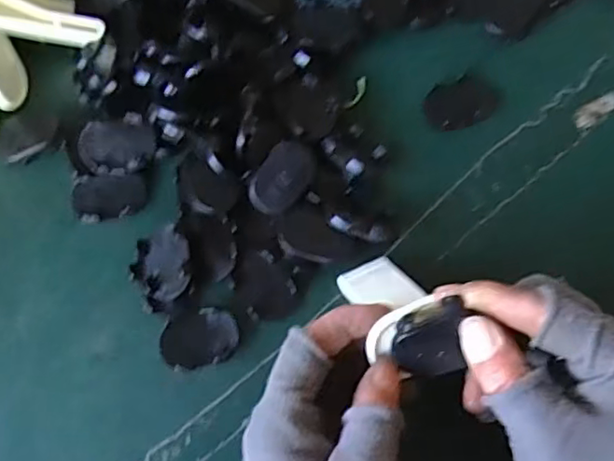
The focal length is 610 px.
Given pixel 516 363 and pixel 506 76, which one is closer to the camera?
pixel 516 363

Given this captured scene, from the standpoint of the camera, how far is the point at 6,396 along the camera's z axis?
33.6 centimetres

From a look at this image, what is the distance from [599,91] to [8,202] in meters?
0.373

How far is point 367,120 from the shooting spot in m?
0.375

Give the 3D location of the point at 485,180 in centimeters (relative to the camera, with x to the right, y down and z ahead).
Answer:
(10.7, -3.0, 36.6)

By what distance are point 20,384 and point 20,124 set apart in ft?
0.535

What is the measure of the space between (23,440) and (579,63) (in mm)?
399

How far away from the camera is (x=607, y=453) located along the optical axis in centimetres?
23.6

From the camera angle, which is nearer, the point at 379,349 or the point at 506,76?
the point at 379,349

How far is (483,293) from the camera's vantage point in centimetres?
26.2

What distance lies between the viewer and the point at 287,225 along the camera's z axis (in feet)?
1.145

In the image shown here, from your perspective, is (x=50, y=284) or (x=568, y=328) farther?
(x=50, y=284)

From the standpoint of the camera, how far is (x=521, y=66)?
1.277ft

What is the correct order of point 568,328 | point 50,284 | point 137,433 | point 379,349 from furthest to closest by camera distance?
point 50,284, point 137,433, point 379,349, point 568,328

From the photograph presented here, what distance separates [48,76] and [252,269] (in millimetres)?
189

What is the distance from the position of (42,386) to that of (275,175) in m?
0.175

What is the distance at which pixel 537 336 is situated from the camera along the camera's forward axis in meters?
0.256

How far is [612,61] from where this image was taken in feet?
1.276

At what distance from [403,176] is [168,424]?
0.193 meters

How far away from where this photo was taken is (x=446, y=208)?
0.358m

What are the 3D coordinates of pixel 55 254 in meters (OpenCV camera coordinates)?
(-0.150, 0.014, 0.363)

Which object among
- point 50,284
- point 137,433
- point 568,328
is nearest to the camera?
point 568,328

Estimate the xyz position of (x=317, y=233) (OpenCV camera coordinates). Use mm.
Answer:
(6, 2, 347)
